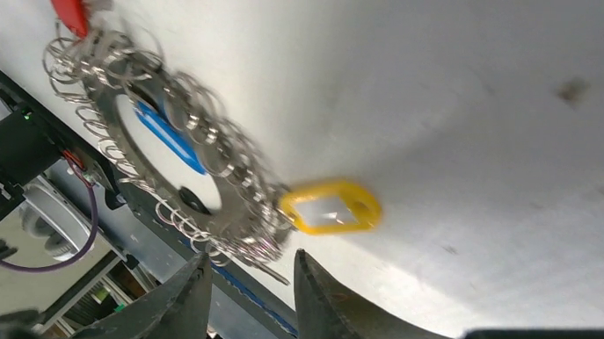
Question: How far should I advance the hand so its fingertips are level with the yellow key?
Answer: about 11 millimeters

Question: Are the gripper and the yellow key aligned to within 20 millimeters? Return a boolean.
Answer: false

